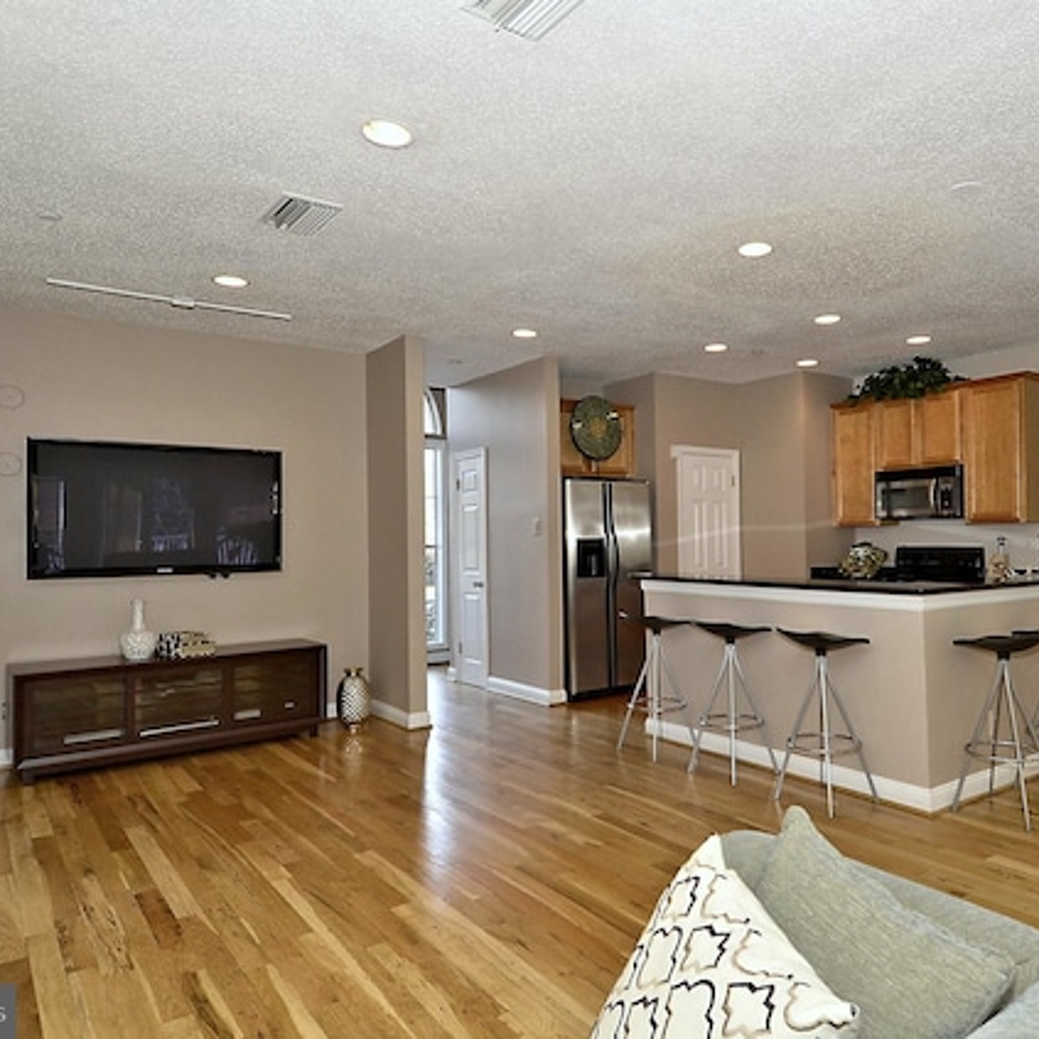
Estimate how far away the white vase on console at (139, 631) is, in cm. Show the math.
Endpoints: (143, 601), (125, 659)
True size ≈ 36.2 cm
Size in the image = √((143 − 125)² + (659 − 601)²) = 61 px
Focal length ≈ 860 px
Depth = focal length × true size / size in the image = 860 × 36.2 / 61 = 510.4 cm
